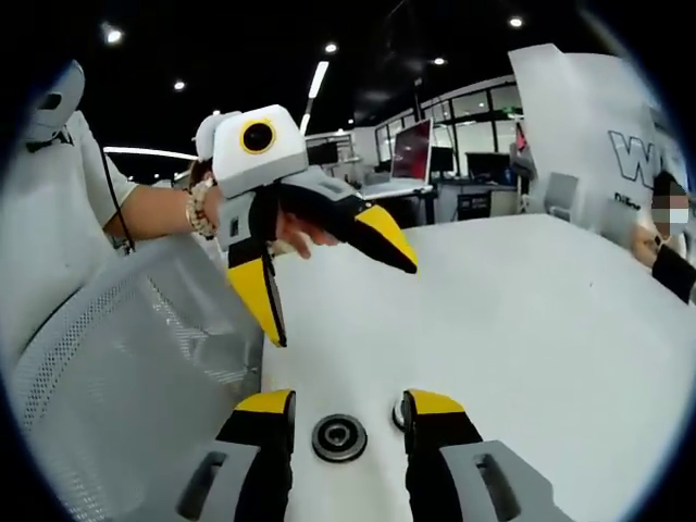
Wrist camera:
Between the surface at column 349, row 152 and the surface at column 371, row 325, the one that comes first in depth is the surface at column 371, row 325.
Between the surface at column 306, row 465 and the surface at column 410, row 203, the one that comes first in depth is the surface at column 306, row 465.
Between the surface at column 209, row 149 and the surface at column 482, row 138, the one that comes first in depth is the surface at column 209, row 149.
The surface at column 523, row 210 has a depth from the camera of 1.72m.
Taking depth into account, the surface at column 523, row 210 and the surface at column 410, row 203 are 1.20m apart.
The vector from the surface at column 306, row 465 to the surface at column 482, row 138 has a length of 3.68m.
